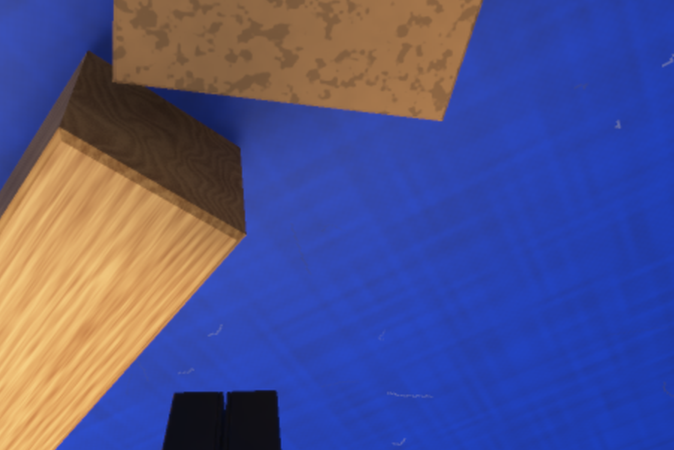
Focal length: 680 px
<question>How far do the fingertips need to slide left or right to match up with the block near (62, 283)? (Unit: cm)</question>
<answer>Best guess: 3.8 cm to the left.</answer>
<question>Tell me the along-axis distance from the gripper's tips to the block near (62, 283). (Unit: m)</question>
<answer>0.038 m.</answer>
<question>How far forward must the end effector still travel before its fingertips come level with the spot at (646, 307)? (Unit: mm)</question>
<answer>91 mm from the fingertips.</answer>
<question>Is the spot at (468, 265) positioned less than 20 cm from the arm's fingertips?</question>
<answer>yes</answer>
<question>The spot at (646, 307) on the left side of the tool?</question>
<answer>no</answer>
